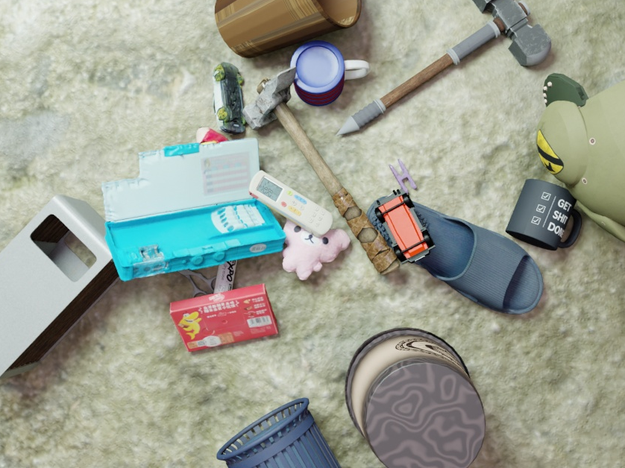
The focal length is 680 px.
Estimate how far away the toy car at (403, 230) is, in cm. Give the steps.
Endpoints: (393, 192), (427, 254)
Actual size ≈ 9.4 cm
Size in the image = √((427 − 393)² + (254 − 192)²) = 71 px
Depth = focal length × actual size ÷ size in the image = 680 × 9.4 ÷ 71 = 90.0 cm
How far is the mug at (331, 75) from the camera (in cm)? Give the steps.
Endpoints: (290, 64), (368, 64)
Actual size ≈ 11.2 cm
Size in the image = 368 − 290 = 78 px
Depth = focal length × actual size ÷ size in the image = 680 × 11.2 ÷ 78 = 97.6 cm
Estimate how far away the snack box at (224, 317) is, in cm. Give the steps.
Endpoints: (176, 328), (271, 308)
Actual size ≈ 13.5 cm
Size in the image = √((271 − 176)² + (328 − 308)²) = 97 px
Depth = focal length × actual size ÷ size in the image = 680 × 13.5 ÷ 97 = 94.6 cm
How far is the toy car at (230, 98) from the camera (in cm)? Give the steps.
Endpoints: (226, 62), (230, 134)
Actual size ≈ 10.6 cm
Size in the image = √((230 − 226)² + (134 − 62)²) = 72 px
Depth = focal length × actual size ÷ size in the image = 680 × 10.6 ÷ 72 = 100.1 cm
